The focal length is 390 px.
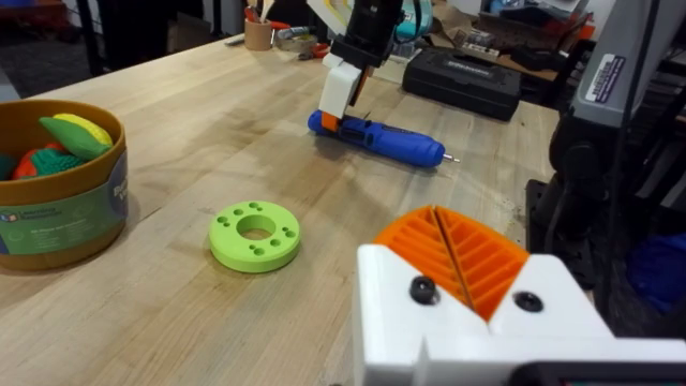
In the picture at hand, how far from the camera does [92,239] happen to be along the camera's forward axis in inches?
13.07

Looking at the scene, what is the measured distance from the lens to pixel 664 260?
1.446 m

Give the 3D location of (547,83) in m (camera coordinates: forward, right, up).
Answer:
(1.696, 0.901, 0.495)

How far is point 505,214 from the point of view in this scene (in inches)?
19.85

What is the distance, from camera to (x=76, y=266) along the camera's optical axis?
33.4cm

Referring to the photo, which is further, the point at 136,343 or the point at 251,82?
the point at 251,82

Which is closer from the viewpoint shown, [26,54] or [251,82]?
[251,82]

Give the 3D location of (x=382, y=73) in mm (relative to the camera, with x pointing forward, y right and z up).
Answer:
(870, 94, 275)

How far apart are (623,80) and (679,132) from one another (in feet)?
6.029

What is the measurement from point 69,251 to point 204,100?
1.190 ft

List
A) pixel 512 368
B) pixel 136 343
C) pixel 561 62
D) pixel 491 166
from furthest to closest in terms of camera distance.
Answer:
pixel 561 62 > pixel 491 166 > pixel 136 343 > pixel 512 368

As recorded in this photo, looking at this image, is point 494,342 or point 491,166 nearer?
point 494,342

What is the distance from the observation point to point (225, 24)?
113.44 inches

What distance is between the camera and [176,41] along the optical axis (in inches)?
88.58

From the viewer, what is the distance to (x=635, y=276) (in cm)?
152.5

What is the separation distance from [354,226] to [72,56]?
9.682ft

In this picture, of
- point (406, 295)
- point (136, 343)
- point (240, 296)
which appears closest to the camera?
point (406, 295)

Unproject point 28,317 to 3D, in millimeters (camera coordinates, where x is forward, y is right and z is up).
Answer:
(291, -233, -90)

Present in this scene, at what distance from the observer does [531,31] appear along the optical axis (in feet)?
5.760

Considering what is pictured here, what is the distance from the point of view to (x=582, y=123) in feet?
1.306

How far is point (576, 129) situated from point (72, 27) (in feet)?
11.748

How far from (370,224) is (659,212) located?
2111mm

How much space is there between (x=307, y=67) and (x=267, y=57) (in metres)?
0.088
